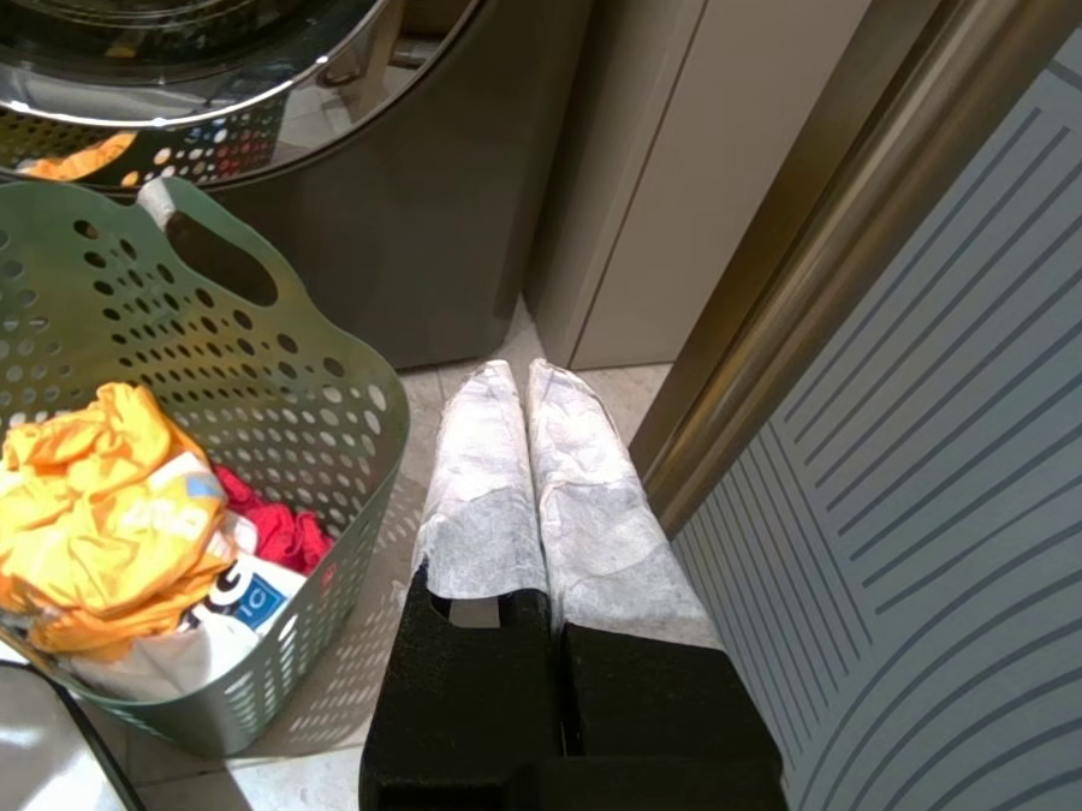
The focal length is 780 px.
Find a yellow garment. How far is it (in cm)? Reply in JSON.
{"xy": [94, 555], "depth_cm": 62.0}
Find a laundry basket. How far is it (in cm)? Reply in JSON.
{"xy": [35, 300], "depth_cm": 64.5}
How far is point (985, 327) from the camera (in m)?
0.250
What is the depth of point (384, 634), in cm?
73.3
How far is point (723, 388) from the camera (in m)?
0.359
